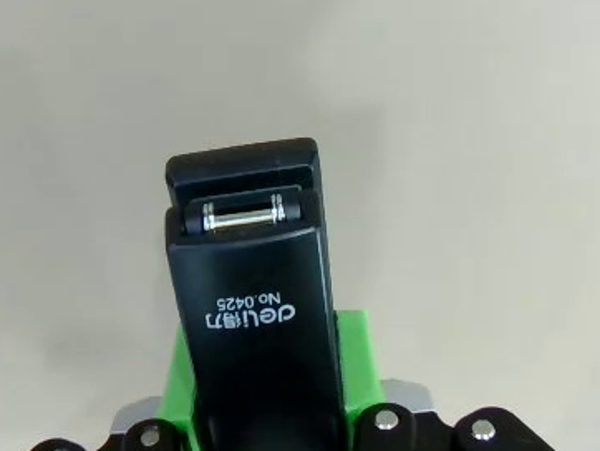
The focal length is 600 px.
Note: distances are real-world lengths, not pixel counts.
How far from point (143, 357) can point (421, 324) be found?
11.7cm

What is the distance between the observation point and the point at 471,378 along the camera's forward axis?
27.8 cm

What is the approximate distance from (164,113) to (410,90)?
0.264ft

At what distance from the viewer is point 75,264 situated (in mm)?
207

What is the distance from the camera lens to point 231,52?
0.579 feet

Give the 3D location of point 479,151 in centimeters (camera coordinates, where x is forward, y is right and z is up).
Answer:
(21.1, 6.6, 2.6)

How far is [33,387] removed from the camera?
0.236 m

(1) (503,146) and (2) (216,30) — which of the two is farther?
(1) (503,146)

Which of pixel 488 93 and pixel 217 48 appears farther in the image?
pixel 488 93

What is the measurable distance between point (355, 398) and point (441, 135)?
111 millimetres

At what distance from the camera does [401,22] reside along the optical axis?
18.0 centimetres

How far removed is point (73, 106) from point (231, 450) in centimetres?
11.5

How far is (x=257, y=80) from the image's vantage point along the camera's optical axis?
0.600 ft

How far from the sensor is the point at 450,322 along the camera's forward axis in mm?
254

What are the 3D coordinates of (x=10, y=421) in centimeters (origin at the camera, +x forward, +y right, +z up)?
(24.5, -13.1, -9.3)

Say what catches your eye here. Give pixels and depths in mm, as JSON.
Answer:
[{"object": "stapler", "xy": [254, 368], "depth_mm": 116}]

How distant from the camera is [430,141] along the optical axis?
206mm

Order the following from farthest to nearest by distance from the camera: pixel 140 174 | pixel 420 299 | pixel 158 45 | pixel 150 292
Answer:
1. pixel 420 299
2. pixel 150 292
3. pixel 140 174
4. pixel 158 45
